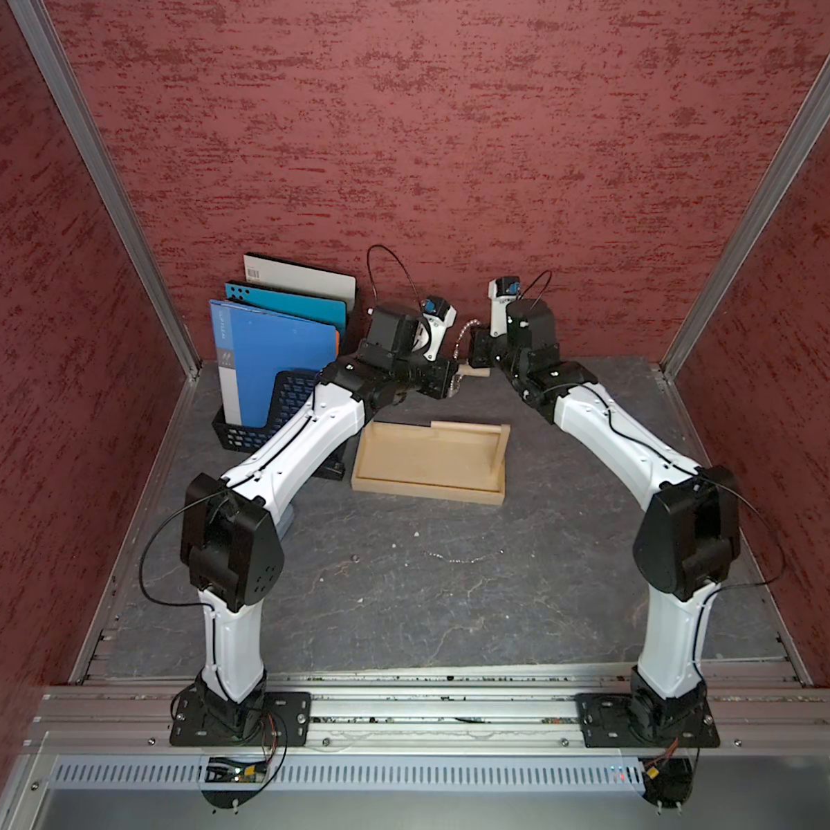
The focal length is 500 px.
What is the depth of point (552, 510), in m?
0.984
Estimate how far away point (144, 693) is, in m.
0.782
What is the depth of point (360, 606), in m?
0.866
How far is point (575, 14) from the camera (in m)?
0.717
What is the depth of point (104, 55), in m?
0.767
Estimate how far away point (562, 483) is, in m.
1.024
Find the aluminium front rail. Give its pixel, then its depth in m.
(374, 730), 0.747 m
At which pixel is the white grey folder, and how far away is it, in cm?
(260, 270), 101.1 cm
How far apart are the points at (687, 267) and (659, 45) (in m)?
0.448
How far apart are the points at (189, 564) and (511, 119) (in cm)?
81.5
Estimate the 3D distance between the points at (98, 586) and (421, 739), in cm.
62.9
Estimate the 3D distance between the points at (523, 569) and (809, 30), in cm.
95.3
